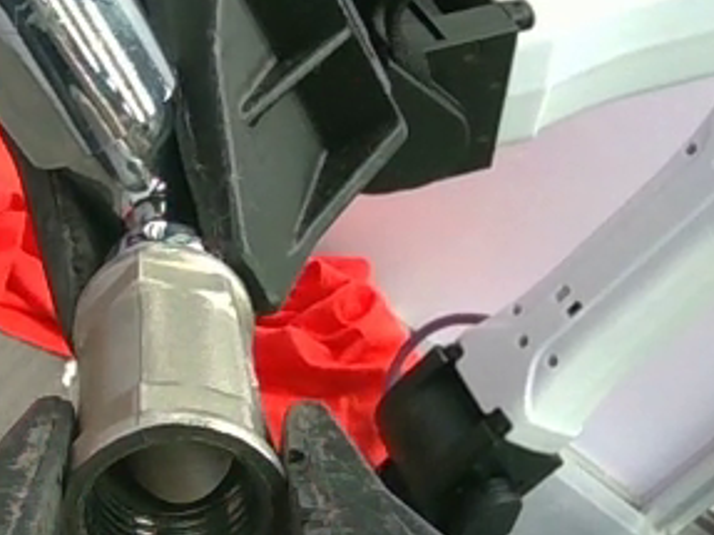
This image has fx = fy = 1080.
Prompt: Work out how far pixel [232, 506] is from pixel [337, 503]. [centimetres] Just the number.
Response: 2.6

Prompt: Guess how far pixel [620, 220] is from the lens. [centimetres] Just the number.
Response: 53.2

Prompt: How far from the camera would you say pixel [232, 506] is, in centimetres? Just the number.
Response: 12.7

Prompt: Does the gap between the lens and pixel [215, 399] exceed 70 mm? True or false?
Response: True.

